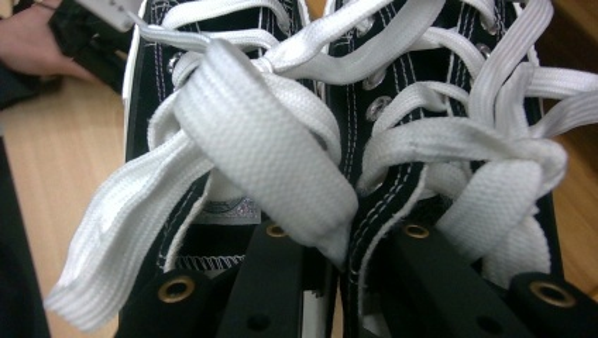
Query: Straight-line distance, the spot at pixel (511, 99) to the spot at pixel (27, 318) in centimetres? Digits only.
Result: 42.1
Query: Relative to the camera, is the spot at pixel (100, 130) nearer than the spot at pixel (516, 40)?
Result: nope
Query: The spot at pixel (511, 99) or the spot at pixel (31, 247), which one's closer?
Result: spot at pixel (511, 99)
Query: Which has more distance from the camera: the spot at pixel (389, 237) or the spot at pixel (27, 318)?
Result: spot at pixel (27, 318)
Query: Could you estimate how far the spot at pixel (35, 314) is from the camera in centimetres? Digits only.
Result: 29.8
Query: dist the spot at pixel (31, 247) to the spot at pixel (389, 237) in centimetres? Digits only.
Result: 38.9
